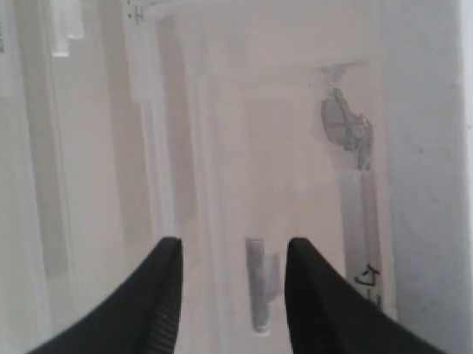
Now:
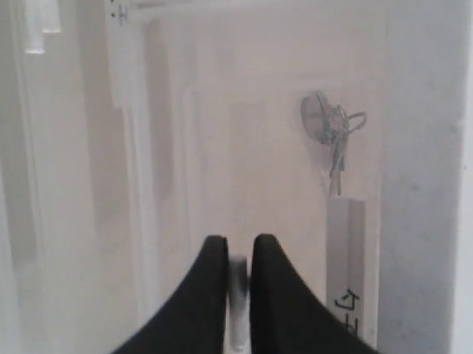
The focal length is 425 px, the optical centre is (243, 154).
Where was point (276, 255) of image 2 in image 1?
on the gripper
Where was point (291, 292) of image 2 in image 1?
on the gripper
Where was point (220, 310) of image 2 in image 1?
on the gripper
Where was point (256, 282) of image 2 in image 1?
on the gripper
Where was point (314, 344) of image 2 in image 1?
on the gripper
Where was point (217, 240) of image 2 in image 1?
on the gripper
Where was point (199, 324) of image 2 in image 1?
on the gripper
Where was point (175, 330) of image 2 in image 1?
on the gripper
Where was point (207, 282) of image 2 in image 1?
on the gripper
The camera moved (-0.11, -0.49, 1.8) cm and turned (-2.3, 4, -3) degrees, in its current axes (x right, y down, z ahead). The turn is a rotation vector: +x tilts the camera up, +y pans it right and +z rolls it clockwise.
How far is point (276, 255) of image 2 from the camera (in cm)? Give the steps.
Match in image 1: it moves with the camera, so can't triangulate
Depth by eye ≈ 10.4 cm
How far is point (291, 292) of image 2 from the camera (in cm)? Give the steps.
Match in image 1: it moves with the camera, so can't triangulate
Depth by eye ≈ 8.7 cm
